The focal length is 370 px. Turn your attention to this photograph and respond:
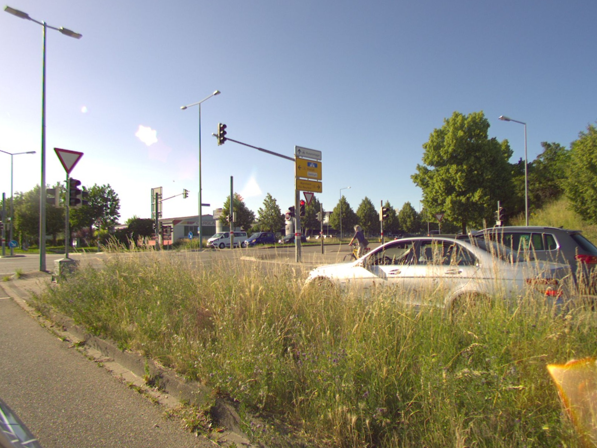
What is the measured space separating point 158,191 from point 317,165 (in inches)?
1039

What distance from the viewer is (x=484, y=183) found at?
33.1 metres

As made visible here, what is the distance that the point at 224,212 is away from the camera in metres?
59.5

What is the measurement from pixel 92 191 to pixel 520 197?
6201 cm

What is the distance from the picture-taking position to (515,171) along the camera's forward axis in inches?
1684

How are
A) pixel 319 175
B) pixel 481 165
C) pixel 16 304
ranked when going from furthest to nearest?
pixel 481 165 > pixel 319 175 > pixel 16 304

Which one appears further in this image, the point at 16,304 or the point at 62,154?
the point at 62,154

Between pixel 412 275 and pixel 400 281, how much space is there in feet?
0.83

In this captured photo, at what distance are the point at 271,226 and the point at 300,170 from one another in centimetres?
4830

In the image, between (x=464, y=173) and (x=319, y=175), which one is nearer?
(x=319, y=175)

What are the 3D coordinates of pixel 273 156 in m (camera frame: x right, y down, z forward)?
(-1.26, -3.25, 18.44)

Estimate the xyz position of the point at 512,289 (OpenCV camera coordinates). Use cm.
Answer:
(277, 83, 487)

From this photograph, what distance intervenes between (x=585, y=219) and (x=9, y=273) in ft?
91.7

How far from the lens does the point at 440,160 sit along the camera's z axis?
3543 cm

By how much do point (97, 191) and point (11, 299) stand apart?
61.7 metres

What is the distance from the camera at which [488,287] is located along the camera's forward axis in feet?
16.6

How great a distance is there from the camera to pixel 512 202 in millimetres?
34263

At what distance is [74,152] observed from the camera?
11.5 meters

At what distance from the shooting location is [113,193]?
62.4 metres

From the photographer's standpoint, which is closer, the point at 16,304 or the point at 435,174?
the point at 16,304

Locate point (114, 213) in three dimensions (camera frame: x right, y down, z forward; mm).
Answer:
(-30750, -1782, 62074)

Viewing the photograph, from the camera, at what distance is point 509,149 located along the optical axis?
4364cm

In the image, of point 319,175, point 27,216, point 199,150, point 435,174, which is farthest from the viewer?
point 27,216
